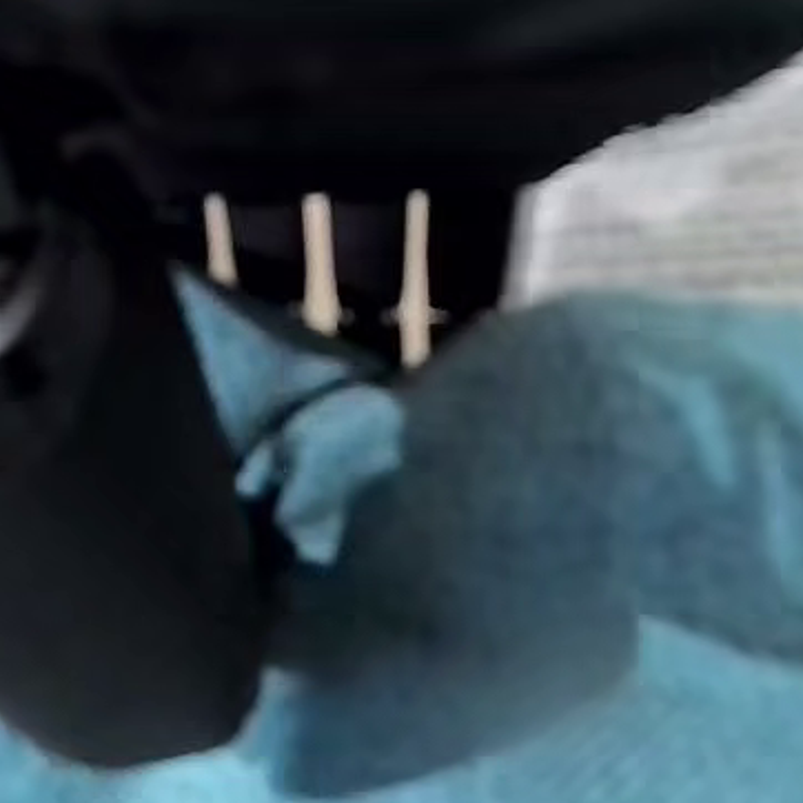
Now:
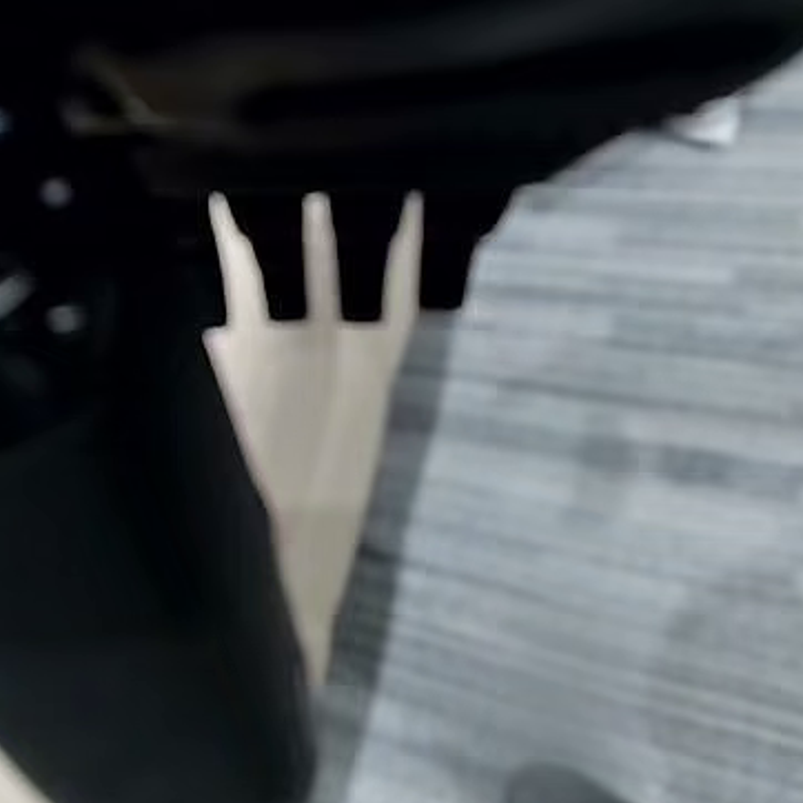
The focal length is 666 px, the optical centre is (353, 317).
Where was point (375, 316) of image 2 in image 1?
moved
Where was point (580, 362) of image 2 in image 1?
hidden
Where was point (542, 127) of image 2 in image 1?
on the gripper
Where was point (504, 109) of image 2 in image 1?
on the gripper
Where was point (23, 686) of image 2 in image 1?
on the gripper
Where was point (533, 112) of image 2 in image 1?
on the gripper
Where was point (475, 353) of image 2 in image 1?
hidden
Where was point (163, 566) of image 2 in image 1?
on the gripper
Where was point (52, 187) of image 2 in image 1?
on the gripper
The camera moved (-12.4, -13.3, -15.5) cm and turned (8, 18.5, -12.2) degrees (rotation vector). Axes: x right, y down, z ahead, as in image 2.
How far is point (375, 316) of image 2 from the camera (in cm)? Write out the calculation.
In image 1: it moved, so can't triangulate
Estimated depth ≈ 15.2 cm
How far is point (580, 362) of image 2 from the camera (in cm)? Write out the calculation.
In image 1: hidden, so can't triangulate
Estimated depth ≈ 77.9 cm
